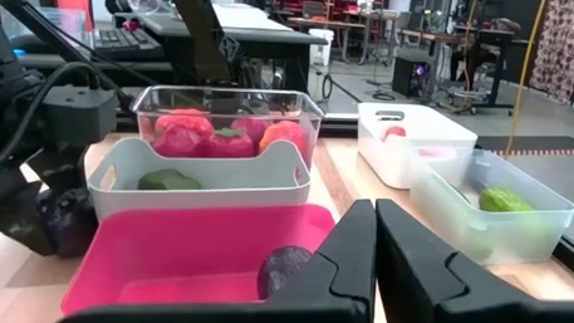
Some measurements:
- the surface at (422, 138) depth value: 0.57 m
- the surface at (39, 201) depth value: 0.36 m
- the surface at (347, 313) depth value: 0.04 m
- the surface at (367, 125) depth value: 0.70 m
- the surface at (77, 206) depth value: 0.38 m
- the surface at (437, 287) depth value: 0.06 m
